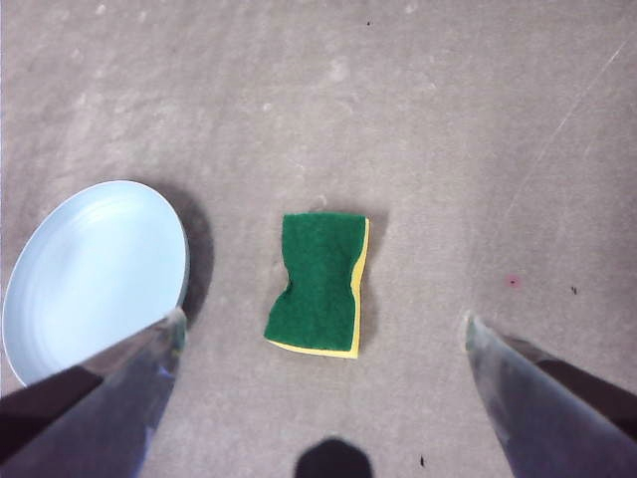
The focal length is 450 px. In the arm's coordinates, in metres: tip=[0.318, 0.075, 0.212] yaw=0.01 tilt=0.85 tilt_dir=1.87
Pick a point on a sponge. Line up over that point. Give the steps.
Sponge: pixel (315, 316)
Going straight down, the gripper lands at: (412, 393)
Gap right in the picture ≈ -0.061 m
Gap up in the picture ≈ 0.049 m
Picture right, in the arm's axes = (cos(yaw), sin(yaw)) = (cos(0.01), sin(0.01)) = (1.000, 0.010)
Picture up, in the arm's axes = (-sin(yaw), cos(yaw)) = (-0.010, 1.000)
Move = gap right × picture right + gap up × picture up = -0.061 × (1.000, 0.010) + 0.049 × (-0.010, 1.000) = (-0.061, 0.048) m
New position = tip + move = (0.318, 0.075) + (-0.061, 0.048) = (0.257, 0.123) m
Length of the move = √((-0.061)² + 0.048²) = 0.078 m
Already lined up (within 0.02 m)? 0.078 ≥ 0.02, so no
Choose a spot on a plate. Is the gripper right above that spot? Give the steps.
Plate: pixel (101, 271)
Going straight down, the gripper lands at: (412, 393)
Gap right in the picture ≈ -0.284 m
Gap up in the picture ≈ 0.114 m
Picture right, in the arm's axes = (cos(yaw), sin(yaw)) = (cos(0.01), sin(0.01)) = (1.000, 0.010)
Picture up, in the arm's axes = (-sin(yaw), cos(yaw)) = (-0.010, 1.000)
Move = gap right × picture right + gap up × picture up = -0.284 × (1.000, 0.010) + 0.114 × (-0.010, 1.000) = (-0.285, 0.111) m
New position = tip + move = (0.318, 0.075) + (-0.285, 0.111) = (0.033, 0.186) m
Length of the move = √((-0.285)² + 0.111²) = 0.306 m
Lined up (within 0.02 m)? 0.306 ≥ 0.02, so no
